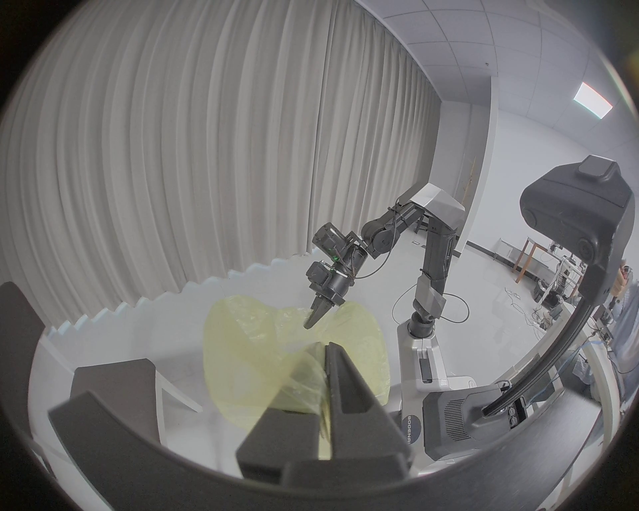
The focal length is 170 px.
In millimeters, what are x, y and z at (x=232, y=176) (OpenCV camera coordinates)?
(-597, -549, 1041)

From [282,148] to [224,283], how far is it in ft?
3.837

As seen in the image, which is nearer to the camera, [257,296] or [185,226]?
[185,226]

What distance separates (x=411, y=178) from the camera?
2.422 metres

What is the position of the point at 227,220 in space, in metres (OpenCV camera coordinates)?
(-0.685, -0.270, 1.183)

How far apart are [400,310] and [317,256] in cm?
98.3

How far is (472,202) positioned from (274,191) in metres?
3.082

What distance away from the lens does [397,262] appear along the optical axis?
6.305 feet

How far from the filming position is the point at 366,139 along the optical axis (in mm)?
1608

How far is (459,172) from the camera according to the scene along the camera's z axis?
2348 mm

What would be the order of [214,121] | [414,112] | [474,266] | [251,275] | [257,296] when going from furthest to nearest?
[474,266] → [414,112] → [251,275] → [257,296] → [214,121]

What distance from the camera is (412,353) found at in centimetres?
47.6

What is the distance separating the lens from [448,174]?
2.484 m

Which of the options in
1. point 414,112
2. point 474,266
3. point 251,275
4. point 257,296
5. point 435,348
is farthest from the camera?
point 474,266

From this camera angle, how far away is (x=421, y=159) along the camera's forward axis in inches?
92.83

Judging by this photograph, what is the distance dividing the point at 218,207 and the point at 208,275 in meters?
0.581

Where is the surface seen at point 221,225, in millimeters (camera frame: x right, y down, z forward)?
(-725, -228, 1162)

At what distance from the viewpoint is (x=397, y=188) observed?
228.3 centimetres

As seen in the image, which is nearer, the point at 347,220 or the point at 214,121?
the point at 214,121

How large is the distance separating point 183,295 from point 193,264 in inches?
9.90

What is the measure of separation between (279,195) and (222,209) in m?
0.477

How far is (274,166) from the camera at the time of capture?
121.0 centimetres

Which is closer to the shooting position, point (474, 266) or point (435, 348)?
point (435, 348)
